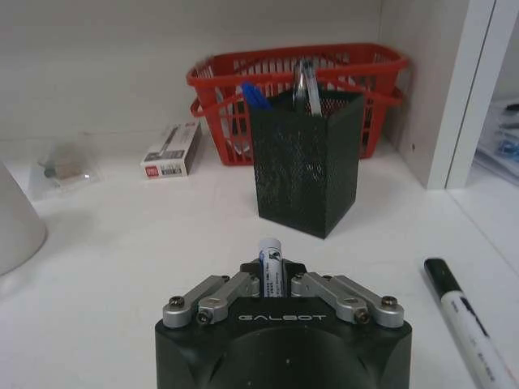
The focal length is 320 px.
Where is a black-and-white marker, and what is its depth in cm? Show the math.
Position in the image: (469, 322)
Opposite edges: (453, 334), (479, 319)
Size in pixels = sqrt((479 - 453)**2 + (334 - 319)**2) = 30 px
True size ~ 1.8 cm
Depth = focal length * true size / size in pixels = 320 * 1.8 / 30 = 19.2 cm
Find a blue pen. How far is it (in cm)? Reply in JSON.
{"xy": [254, 96], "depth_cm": 24.7}
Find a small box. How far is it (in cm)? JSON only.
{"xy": [172, 149], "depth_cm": 42.4}
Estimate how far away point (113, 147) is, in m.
0.508
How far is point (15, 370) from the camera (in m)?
0.198
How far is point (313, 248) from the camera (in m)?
0.268
